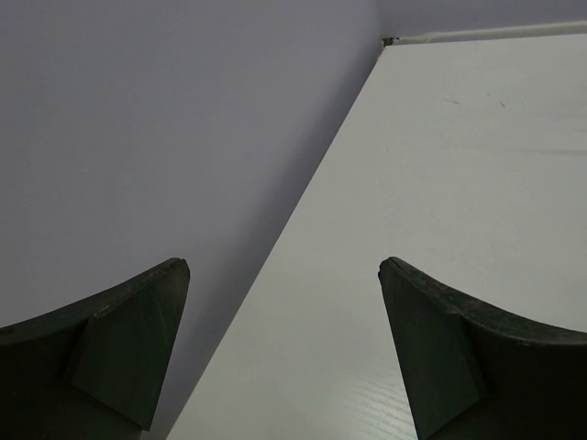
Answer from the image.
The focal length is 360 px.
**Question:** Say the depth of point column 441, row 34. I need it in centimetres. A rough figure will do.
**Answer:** 53

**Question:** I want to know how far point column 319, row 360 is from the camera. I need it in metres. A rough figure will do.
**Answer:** 0.29

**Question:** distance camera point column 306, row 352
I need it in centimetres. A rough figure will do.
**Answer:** 30

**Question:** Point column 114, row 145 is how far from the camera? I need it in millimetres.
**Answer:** 248

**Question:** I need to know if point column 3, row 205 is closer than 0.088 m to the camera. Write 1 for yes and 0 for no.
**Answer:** 0

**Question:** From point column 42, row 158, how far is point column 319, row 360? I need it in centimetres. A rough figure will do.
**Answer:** 24

